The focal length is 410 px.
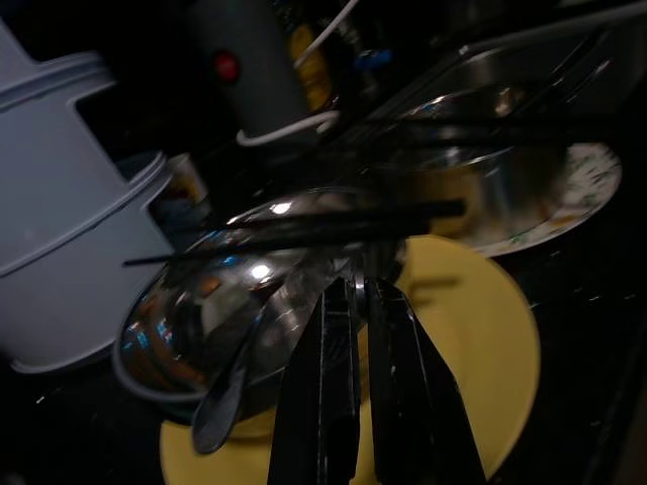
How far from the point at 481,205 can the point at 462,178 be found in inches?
0.94

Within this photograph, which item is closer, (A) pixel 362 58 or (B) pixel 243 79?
(B) pixel 243 79

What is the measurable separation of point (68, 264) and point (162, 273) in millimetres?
113

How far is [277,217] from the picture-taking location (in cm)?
27.9

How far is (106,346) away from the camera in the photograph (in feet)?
1.15

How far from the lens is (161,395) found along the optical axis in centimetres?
18.7

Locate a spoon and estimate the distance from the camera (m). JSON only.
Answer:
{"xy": [223, 407], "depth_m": 0.142}

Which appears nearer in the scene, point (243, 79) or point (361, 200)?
point (361, 200)

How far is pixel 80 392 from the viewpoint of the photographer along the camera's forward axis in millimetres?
335

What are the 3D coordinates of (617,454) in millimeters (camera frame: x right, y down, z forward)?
(115, 84, 156)

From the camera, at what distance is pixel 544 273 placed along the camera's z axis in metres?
0.24

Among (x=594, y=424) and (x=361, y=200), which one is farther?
(x=361, y=200)

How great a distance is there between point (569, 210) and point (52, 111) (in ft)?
1.24

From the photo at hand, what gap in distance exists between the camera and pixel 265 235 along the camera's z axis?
26.7 cm

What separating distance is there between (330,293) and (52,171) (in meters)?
0.30

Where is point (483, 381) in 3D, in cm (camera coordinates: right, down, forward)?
(7.2, 6.4, 18.1)

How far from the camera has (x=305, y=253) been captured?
0.22 metres

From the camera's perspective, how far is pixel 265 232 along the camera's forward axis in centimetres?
27.0
